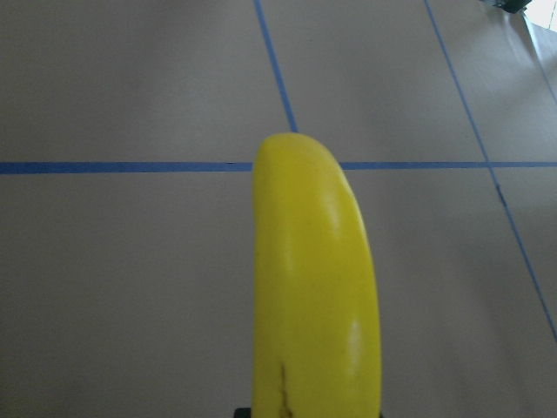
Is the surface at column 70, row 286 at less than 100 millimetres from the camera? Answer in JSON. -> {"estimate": false}
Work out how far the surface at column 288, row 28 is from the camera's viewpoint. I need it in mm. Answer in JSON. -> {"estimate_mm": 537}
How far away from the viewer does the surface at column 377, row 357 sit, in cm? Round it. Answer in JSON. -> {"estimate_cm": 14}
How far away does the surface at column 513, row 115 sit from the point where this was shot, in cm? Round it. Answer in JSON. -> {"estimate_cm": 80}
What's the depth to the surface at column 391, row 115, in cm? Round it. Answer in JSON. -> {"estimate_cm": 59}
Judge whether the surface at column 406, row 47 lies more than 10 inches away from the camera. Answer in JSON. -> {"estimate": true}
